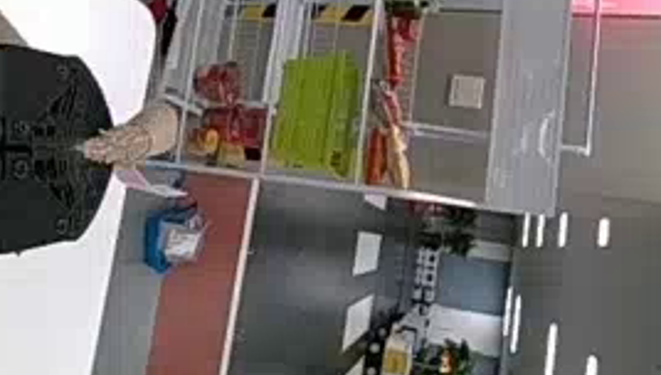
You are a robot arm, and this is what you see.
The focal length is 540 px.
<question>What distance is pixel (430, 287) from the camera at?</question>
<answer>1473.9cm</answer>
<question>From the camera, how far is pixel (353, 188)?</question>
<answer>142.6cm</answer>
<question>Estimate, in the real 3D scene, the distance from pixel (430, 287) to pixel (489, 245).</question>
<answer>192.0cm</answer>
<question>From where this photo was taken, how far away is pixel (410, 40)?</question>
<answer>159.3cm</answer>
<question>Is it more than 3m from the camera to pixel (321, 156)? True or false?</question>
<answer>false</answer>
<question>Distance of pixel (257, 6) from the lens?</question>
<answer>231.9cm</answer>
